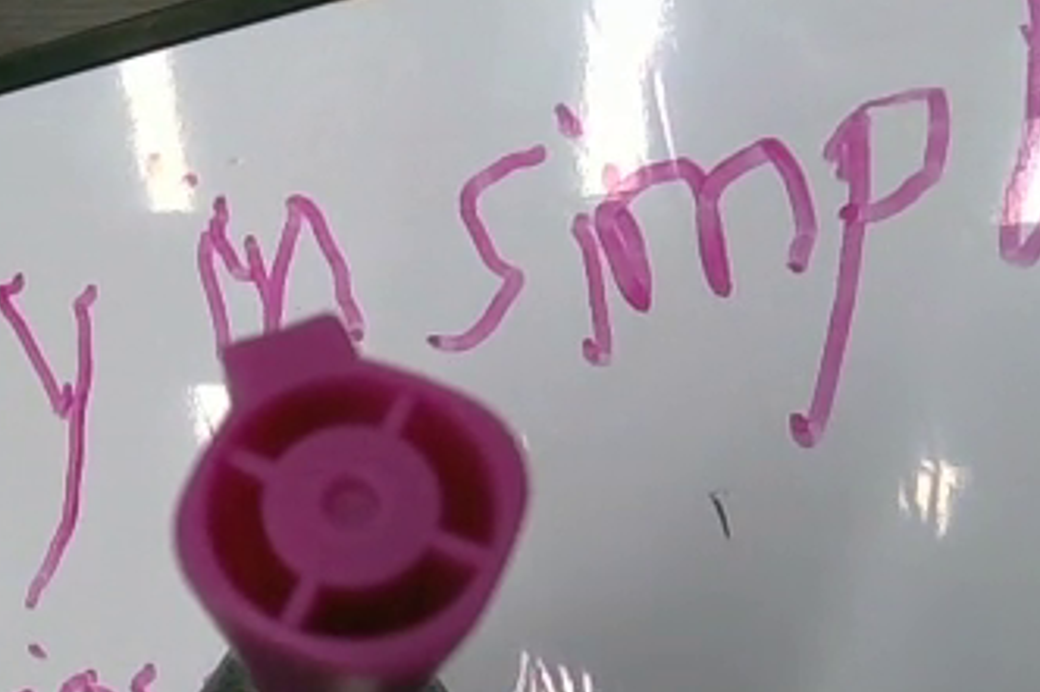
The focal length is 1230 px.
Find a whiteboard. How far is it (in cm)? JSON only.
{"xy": [931, 565], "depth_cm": 16.2}
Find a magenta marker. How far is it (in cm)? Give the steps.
Pixel: (355, 496)
Endpoints: (196, 470), (469, 630)
Size in the image = √((469 - 196)² + (630 - 470)²) = 316 px
True size ≈ 1.6 cm
Depth = focal length · true size / size in the image = 1230 · 1.6 / 316 = 6.2 cm
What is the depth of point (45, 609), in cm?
21.5
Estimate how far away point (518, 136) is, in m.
0.168
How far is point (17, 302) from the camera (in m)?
0.202
